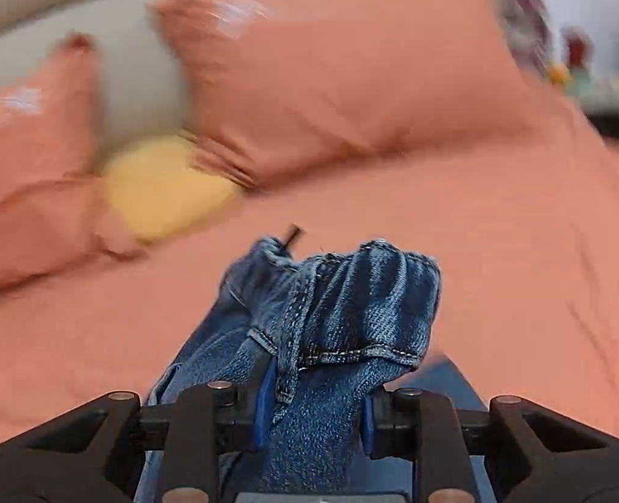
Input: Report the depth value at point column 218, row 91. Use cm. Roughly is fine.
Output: 76
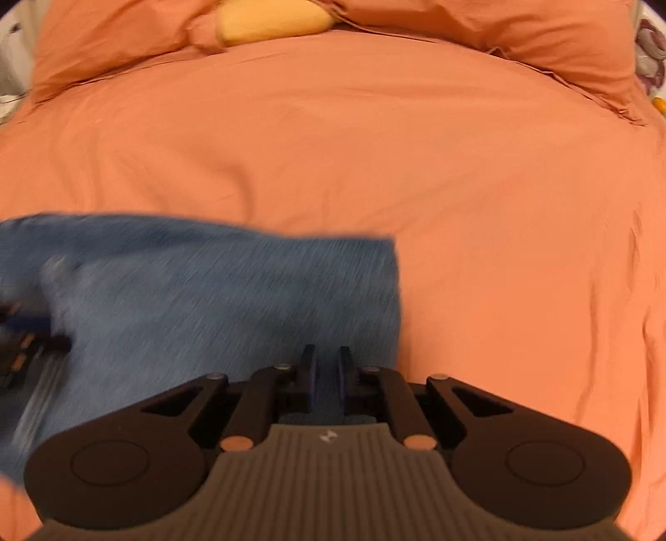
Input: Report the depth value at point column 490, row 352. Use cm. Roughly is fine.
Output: 16
